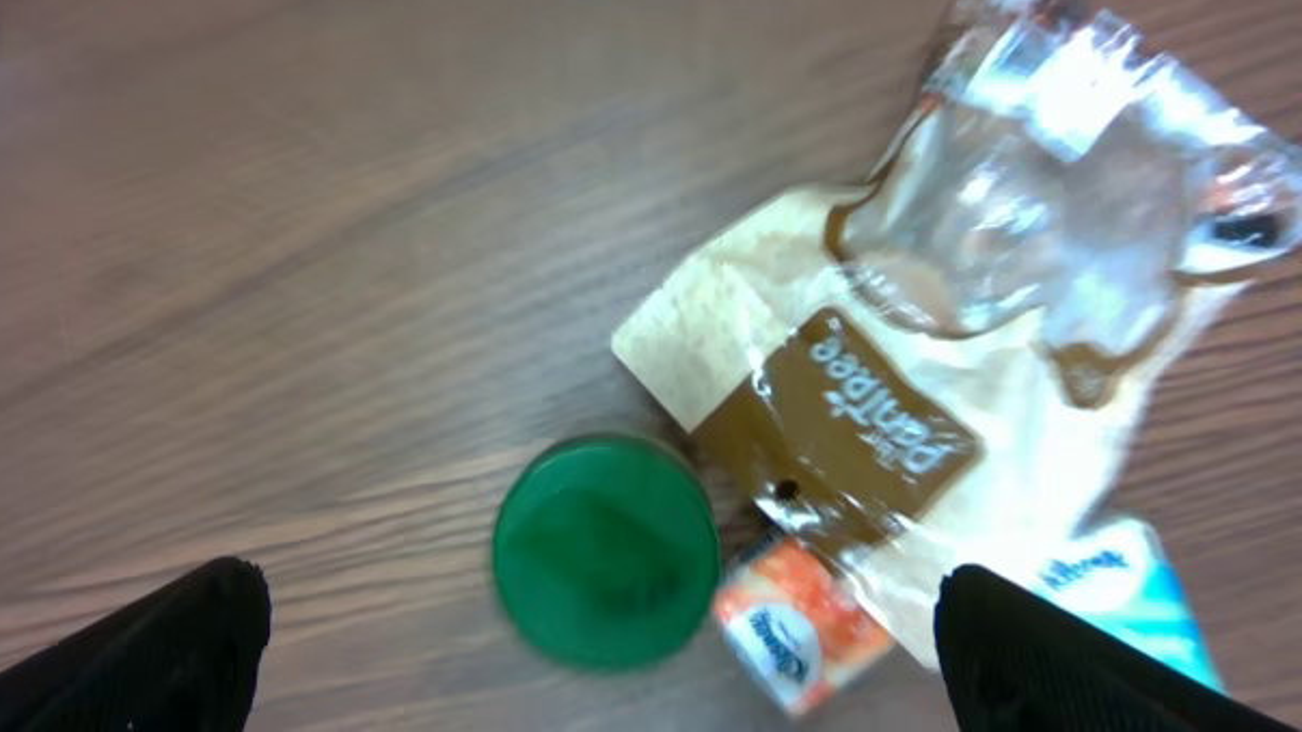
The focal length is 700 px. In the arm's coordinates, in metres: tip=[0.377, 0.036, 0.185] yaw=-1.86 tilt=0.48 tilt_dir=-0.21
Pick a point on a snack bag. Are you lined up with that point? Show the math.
Snack bag: at (905, 344)
Going straight down, the gripper lands at: (622, 481)
Gap right in the image ≈ 0.092 m
Gap up in the image ≈ 0.040 m
Image right, in the arm's axes = (cos(yaw), sin(yaw)) = (cos(-1.86), sin(-1.86)) = (-0.285, -0.958)
Image up, in the arm's axes = (-sin(yaw), cos(yaw)) = (0.958, -0.285)
Move = gap right × image right + gap up × image up = 0.092 × (-0.285, -0.958) + 0.040 × (0.958, -0.285) = (0.012, -0.100) m
Target = tip + move = (0.377, 0.036) + (0.012, -0.100) = (0.389, -0.064) m
Distance to move = √(0.012² + (-0.100)²) = 0.101 m
Lined up (within 0.02 m)? 0.101 ≥ 0.02, so no
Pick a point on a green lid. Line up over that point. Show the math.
Green lid: at (603, 545)
Going straight down, the gripper lands at: (622, 481)
Gap right in the image ≈ -0.005 m
Gap up in the image ≈ -0.018 m
Image right, in the arm's axes = (cos(yaw), sin(yaw)) = (cos(-1.86), sin(-1.86)) = (-0.285, -0.958)
Image up, in the arm's axes = (-sin(yaw), cos(yaw)) = (0.958, -0.285)
Move = gap right × image right + gap up × image up = -0.005 × (-0.285, -0.958) + (-0.018) × (0.958, -0.285) = (-0.016, 0.010) m
Target = tip + move = (0.377, 0.036) + (-0.016, 0.010) = (0.361, 0.046) m
Distance to move = √((-0.016)² + 0.010²) = 0.019 m
Lined up already (within 0.02 m)? 0.019 < 0.02, so yes
